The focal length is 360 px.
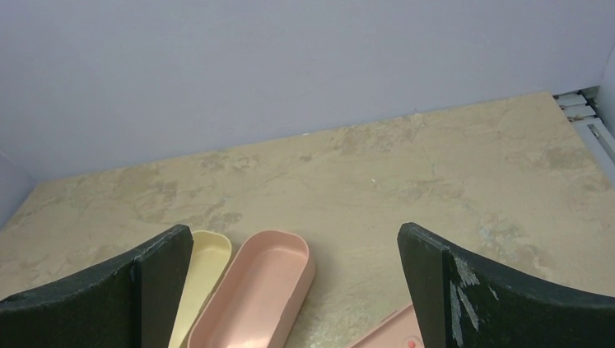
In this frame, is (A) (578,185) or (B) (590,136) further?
(B) (590,136)

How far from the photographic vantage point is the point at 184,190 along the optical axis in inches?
26.51

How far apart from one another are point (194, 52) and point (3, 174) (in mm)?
601

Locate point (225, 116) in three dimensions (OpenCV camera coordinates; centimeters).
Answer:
(-15.5, -10.9, 67.7)

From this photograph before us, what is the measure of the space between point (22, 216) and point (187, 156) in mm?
410

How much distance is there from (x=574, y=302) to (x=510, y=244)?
413mm

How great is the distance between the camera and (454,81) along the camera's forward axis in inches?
22.98

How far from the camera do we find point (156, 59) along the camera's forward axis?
60.6 centimetres

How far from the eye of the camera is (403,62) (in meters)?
0.569

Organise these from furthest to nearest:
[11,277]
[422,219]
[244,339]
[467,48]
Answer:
[11,277] > [467,48] > [422,219] > [244,339]

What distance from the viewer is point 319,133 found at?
671 mm

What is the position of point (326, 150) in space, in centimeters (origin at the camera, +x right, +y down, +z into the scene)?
(3.3, -4.0, 63.0)

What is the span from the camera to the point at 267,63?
1.943 ft

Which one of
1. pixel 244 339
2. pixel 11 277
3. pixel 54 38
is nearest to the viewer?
pixel 244 339

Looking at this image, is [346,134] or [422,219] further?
[346,134]

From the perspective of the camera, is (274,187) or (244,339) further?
(274,187)

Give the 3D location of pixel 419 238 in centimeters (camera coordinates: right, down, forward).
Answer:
(3.9, 2.3, 12.6)

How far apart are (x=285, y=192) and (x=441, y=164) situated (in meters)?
0.247

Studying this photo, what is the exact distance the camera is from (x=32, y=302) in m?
0.065

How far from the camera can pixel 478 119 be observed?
57.6cm

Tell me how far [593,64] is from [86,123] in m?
0.907

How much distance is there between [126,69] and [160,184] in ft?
0.736

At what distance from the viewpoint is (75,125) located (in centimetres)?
72.8
